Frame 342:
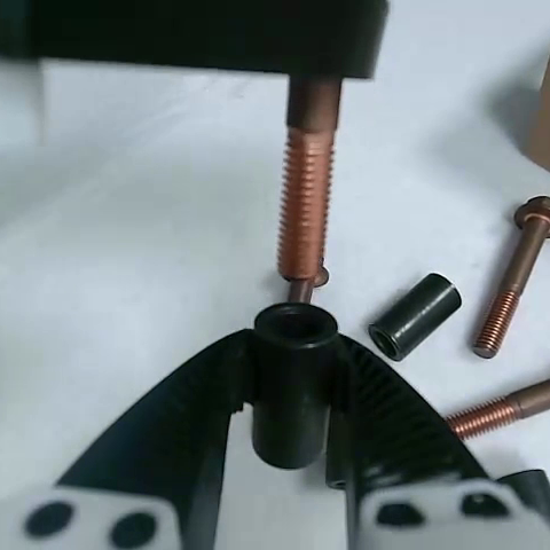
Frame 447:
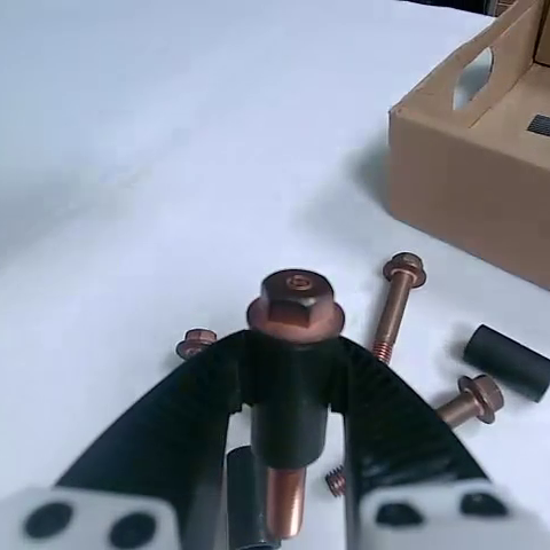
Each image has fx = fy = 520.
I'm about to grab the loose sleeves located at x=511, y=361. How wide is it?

0.6 inches

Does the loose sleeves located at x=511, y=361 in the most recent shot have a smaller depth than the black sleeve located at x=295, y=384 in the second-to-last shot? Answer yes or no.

no

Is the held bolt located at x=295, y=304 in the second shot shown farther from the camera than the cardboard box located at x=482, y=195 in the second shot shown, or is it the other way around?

the cardboard box

